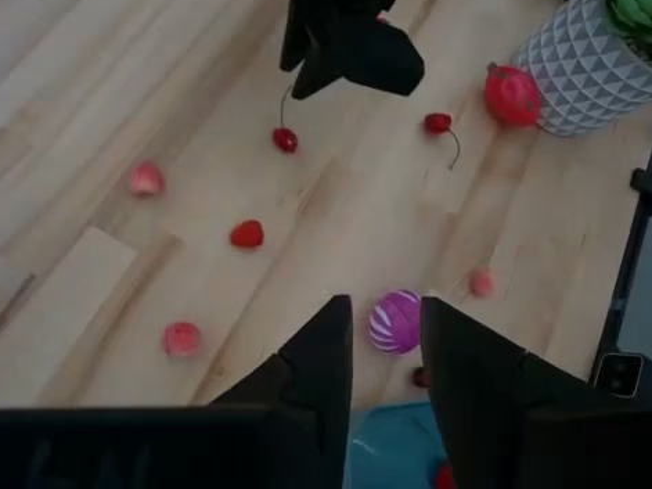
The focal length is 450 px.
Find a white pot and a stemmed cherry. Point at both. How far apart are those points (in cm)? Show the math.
White pot: at (595, 79), depth ≈ 42.4 cm
Stemmed cherry: at (439, 121), depth ≈ 45.0 cm
Gap across the image ≈ 14.8 cm
Depth gap = 45.0 − 42.4 = 2.6 cm
Total distance = √(gap across the image² + depth gap²) = √(14.8² + 2.6²) = 15.0 cm
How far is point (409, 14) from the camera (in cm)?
49.4
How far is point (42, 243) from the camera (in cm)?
33.3
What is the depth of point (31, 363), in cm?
31.4
